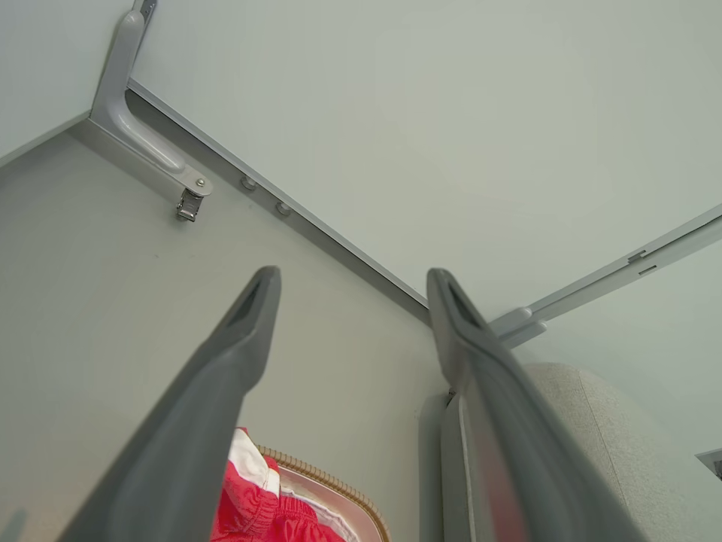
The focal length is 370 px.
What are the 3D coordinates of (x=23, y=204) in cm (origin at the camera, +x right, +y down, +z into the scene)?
(-46.3, -9.1, 46.4)

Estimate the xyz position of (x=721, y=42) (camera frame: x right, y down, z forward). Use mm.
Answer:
(498, -314, 484)

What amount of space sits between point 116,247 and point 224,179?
0.927ft

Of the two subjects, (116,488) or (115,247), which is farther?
(115,247)

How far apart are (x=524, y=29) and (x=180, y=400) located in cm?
62.7

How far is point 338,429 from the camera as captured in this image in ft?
2.08

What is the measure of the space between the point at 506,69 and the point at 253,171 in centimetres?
46.8

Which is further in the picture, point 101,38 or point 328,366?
point 328,366

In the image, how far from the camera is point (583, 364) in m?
1.00

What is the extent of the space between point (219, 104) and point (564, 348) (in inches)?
38.55

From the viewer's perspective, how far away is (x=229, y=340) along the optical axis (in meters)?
0.08

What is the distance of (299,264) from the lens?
774 mm

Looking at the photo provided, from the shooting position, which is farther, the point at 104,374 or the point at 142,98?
the point at 142,98

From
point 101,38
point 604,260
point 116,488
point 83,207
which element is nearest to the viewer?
point 116,488

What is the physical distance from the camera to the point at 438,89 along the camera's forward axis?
0.57 m

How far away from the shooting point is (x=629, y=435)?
0.55 m

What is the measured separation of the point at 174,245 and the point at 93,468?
0.34 m

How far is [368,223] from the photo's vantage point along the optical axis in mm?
759

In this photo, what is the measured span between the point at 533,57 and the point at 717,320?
783 mm

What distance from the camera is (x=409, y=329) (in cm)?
91.5

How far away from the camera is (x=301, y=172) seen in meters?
0.69

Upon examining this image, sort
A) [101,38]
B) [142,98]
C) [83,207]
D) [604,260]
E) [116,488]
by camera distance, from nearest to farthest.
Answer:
[116,488]
[101,38]
[83,207]
[142,98]
[604,260]

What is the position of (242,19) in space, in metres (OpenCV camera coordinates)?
(-0.177, -0.381, 0.524)
